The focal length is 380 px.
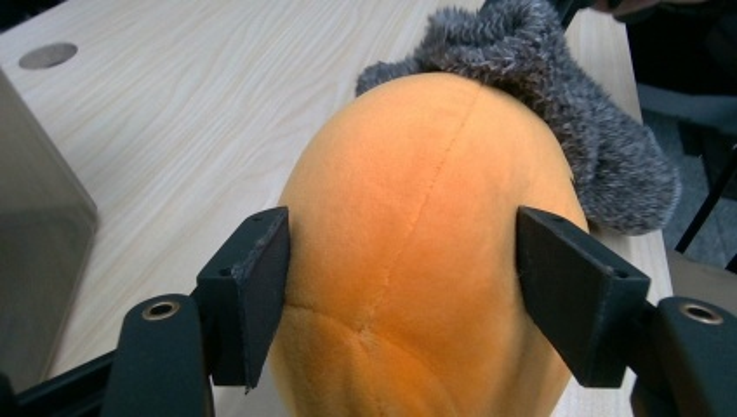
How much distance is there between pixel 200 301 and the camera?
2.60 inches

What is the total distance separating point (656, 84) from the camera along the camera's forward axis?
109.9cm

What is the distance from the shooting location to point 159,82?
32.3 cm

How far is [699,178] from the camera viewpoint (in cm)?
110.6

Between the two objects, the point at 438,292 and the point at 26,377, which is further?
the point at 26,377

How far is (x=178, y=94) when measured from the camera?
12.22 inches

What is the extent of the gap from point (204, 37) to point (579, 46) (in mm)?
360

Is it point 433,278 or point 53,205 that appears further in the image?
point 53,205

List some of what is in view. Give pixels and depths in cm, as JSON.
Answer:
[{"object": "grey fuzzy cloth", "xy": [555, 96], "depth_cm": 14.6}]

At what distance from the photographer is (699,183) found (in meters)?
1.09

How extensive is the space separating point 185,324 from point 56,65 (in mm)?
415

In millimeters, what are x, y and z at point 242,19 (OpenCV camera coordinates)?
(-132, -198, 393)

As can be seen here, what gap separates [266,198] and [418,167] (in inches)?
6.60

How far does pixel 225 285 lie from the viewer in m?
0.07

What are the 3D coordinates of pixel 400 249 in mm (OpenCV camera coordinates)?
(7, 9, 80)

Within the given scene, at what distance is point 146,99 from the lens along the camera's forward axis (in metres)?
0.31

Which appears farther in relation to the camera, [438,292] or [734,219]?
[734,219]

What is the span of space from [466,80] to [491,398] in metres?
0.09
